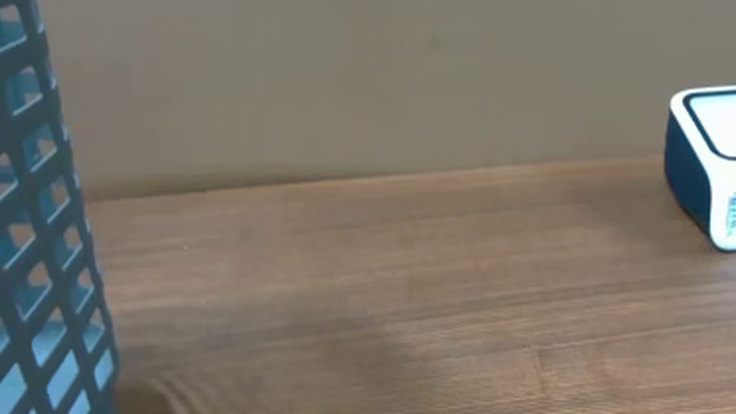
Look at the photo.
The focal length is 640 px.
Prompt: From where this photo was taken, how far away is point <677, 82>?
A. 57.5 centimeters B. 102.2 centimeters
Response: A. 57.5 centimeters

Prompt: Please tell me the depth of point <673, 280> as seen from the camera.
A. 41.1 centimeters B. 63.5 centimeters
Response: A. 41.1 centimeters

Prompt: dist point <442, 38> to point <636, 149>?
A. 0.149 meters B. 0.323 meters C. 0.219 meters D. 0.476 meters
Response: C. 0.219 meters

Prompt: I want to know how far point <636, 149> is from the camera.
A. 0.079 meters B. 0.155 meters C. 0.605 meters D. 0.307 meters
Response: C. 0.605 meters

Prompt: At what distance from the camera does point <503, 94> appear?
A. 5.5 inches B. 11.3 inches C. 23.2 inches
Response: C. 23.2 inches

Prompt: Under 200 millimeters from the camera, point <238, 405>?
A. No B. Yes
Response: A. No

